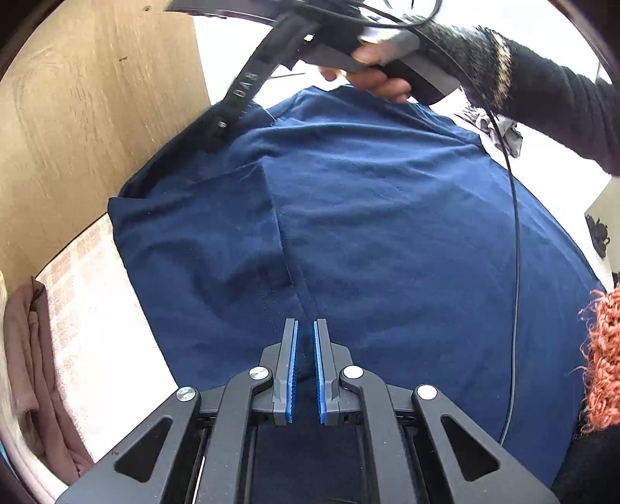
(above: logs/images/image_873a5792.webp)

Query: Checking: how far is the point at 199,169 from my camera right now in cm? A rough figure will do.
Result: approximately 20 cm
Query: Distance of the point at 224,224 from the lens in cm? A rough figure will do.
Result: approximately 17 cm
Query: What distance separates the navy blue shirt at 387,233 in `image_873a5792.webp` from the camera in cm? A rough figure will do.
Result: approximately 17 cm
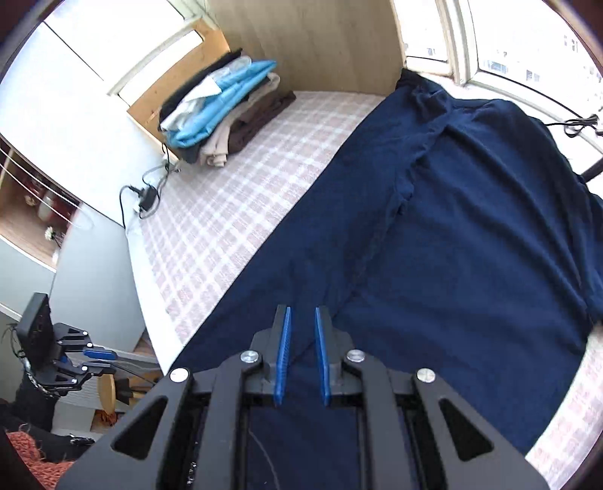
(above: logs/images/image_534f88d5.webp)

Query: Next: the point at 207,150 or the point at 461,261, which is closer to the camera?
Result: the point at 461,261
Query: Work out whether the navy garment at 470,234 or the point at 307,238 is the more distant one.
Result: the point at 307,238
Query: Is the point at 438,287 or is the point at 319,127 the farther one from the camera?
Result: the point at 319,127
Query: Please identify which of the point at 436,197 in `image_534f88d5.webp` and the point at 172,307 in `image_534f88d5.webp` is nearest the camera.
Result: the point at 436,197 in `image_534f88d5.webp`
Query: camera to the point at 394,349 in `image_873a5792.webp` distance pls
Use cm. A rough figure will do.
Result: approximately 13 cm
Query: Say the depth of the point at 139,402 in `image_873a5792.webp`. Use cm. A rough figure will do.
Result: approximately 10 cm
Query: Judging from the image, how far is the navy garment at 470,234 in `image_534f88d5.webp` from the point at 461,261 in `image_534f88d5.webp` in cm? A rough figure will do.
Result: approximately 3 cm
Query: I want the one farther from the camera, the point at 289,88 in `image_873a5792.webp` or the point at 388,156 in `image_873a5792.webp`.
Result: the point at 289,88 in `image_873a5792.webp`
